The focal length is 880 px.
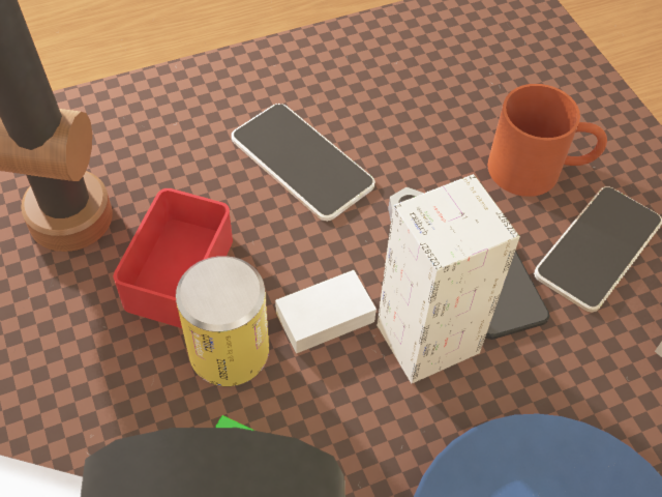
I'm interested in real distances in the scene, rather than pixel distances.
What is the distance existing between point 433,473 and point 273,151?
39.3cm

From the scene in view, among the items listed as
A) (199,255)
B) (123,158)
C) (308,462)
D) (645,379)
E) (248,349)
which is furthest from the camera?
(123,158)

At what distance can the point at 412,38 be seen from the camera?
107.3 centimetres

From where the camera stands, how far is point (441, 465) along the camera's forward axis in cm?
74.3

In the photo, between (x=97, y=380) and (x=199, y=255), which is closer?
(x=97, y=380)

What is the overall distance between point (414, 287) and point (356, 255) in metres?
0.186

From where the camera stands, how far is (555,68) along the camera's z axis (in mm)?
1049

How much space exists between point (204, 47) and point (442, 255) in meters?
1.660

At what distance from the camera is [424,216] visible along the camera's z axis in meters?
0.681

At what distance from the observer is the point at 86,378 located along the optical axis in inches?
31.70

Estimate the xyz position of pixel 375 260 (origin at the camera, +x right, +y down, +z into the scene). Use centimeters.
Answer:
(4.5, 1.2, 88.7)

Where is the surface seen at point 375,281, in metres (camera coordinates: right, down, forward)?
(0.045, 0.032, 0.873)

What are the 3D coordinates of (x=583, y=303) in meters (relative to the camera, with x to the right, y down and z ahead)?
(0.245, 0.054, 0.854)

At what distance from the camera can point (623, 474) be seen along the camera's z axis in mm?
749

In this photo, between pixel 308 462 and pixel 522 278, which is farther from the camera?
pixel 522 278

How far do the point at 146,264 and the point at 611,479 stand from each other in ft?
1.561

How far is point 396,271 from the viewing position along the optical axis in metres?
0.736

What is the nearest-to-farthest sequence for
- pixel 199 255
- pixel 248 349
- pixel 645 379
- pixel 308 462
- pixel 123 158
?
1. pixel 308 462
2. pixel 248 349
3. pixel 645 379
4. pixel 199 255
5. pixel 123 158

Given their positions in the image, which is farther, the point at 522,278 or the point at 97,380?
the point at 522,278

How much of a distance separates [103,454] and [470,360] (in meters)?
0.547

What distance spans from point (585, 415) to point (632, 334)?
4.03 inches

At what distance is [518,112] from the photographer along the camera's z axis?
36.87 inches

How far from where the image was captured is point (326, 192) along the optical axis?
0.924 metres
